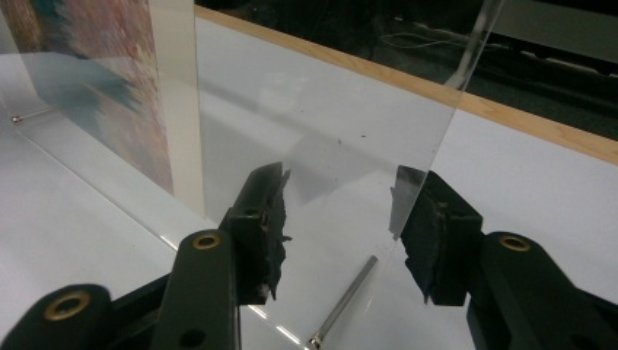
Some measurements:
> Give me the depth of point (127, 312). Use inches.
Approx. 2.5 in.
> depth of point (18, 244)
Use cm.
Approx. 20.4 cm.
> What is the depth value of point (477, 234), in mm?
Approx. 73 mm.
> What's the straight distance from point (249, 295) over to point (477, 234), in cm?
Approx. 5.6 cm.
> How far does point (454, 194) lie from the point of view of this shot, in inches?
Approx. 3.2 in.
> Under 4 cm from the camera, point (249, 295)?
No.
